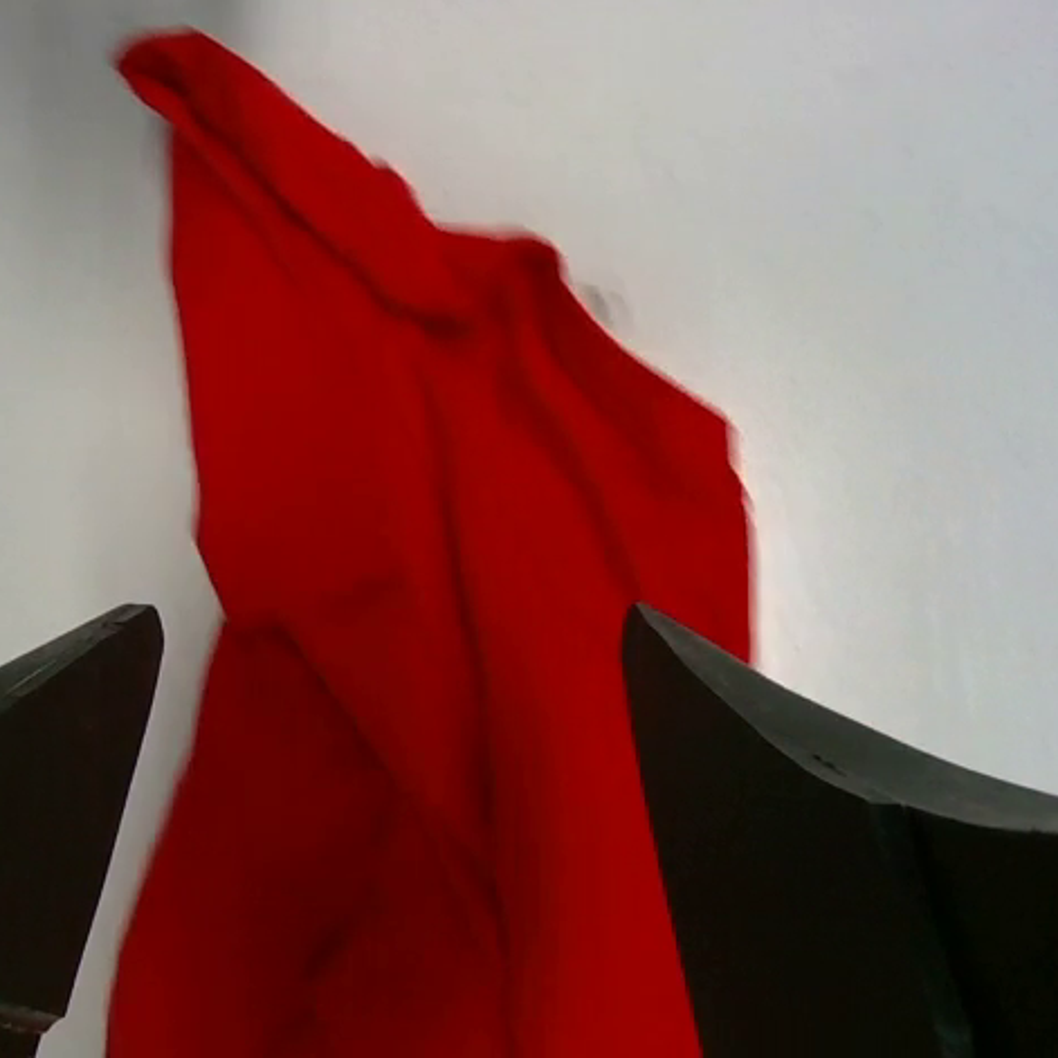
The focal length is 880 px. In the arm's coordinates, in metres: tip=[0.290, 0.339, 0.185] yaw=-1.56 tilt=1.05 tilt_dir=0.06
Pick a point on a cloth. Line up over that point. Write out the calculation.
Cloth: at (403, 868)
Spot straight below the gripper: (443, 652)
Gap right in the picture: about -0.014 m
Gap up in the picture: about -0.071 m
Picture right, in the arm's axes = (cos(yaw), sin(yaw)) = (cos(-1.56), sin(-1.56)) = (0.011, -1.000)
Picture up, in the arm's axes = (-sin(yaw), cos(yaw)) = (1.000, 0.011)
Move = gap right * picture right + gap up * picture up = -0.014 * (0.011, -1.000) + (-0.071) * (1.000, 0.011) = (-0.071, 0.013) m
New position = tip + move = (0.290, 0.339) + (-0.071, 0.013) = (0.219, 0.352) m
Length of the move = sqrt((-0.071)^2 + 0.013^2) = 0.072 m
Already lined up (within 0.02 m)? 0.072 >= 0.02, so no
